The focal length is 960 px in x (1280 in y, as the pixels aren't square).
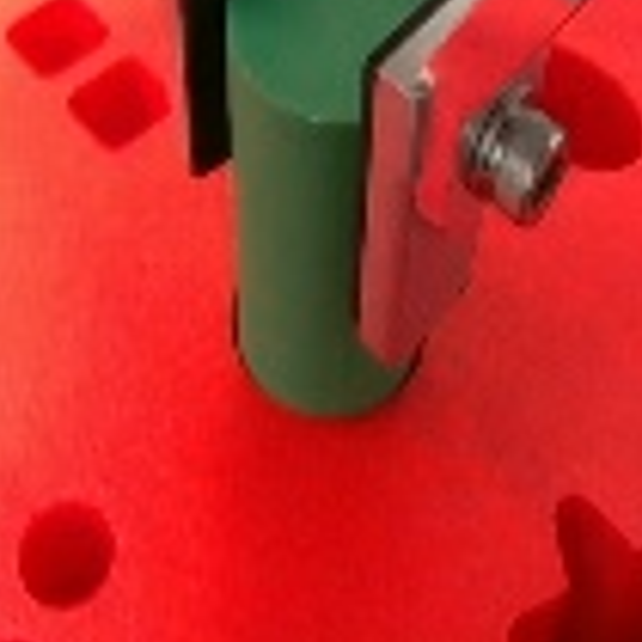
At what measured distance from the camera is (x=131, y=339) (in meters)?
0.170

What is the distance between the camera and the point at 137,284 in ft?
0.580

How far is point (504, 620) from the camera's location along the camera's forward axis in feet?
0.476

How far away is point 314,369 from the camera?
15.4 cm

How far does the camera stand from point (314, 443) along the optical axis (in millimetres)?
160

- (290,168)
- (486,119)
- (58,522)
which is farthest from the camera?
(58,522)

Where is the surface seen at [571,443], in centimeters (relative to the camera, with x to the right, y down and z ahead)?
(4.2, 1.6, 16.2)

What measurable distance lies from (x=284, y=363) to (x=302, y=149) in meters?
0.034

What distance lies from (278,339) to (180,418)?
22mm

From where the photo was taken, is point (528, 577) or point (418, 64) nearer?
point (418, 64)

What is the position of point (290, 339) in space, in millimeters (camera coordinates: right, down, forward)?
(-5, 2, 151)

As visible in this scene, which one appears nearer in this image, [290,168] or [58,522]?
[290,168]

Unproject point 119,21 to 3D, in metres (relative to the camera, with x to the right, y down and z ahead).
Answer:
(-0.046, -0.051, 0.217)

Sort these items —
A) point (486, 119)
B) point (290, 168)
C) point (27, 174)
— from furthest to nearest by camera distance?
point (27, 174) > point (290, 168) > point (486, 119)

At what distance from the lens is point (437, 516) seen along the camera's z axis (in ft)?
0.506

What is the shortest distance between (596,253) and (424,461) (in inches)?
2.01

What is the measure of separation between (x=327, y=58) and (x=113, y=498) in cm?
6.3

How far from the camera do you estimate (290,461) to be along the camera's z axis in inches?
6.23

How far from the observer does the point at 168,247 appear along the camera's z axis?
0.182 m

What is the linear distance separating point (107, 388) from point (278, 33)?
5.9 cm

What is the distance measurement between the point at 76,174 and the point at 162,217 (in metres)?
0.020

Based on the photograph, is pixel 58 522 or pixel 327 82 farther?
pixel 58 522

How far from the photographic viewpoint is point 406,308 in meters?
0.134
